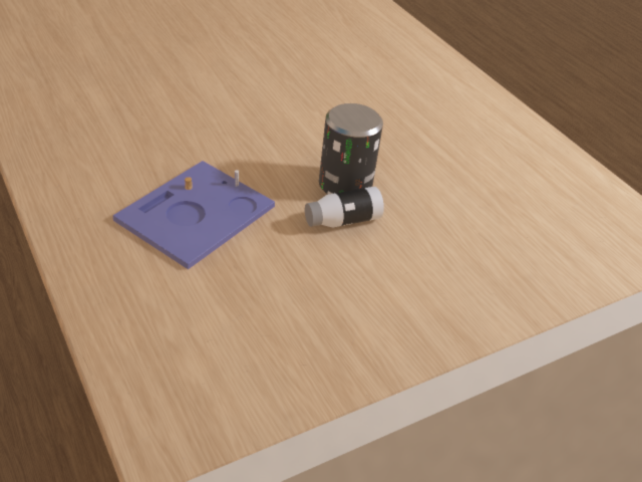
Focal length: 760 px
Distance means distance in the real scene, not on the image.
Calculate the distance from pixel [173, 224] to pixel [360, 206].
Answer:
23.4 cm
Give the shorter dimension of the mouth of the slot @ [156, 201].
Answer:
1.3 cm
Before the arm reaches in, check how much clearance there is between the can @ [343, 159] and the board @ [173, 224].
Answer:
7.2 cm
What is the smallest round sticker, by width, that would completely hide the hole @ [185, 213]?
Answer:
4.9 cm
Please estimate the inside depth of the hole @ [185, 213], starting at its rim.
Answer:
0.6 cm
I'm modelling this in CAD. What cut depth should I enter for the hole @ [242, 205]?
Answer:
0.4 cm
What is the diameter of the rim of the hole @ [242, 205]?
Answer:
3.6 cm
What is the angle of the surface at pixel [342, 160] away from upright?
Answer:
0 deg
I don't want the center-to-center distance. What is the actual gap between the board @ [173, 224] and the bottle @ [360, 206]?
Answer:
4.6 cm
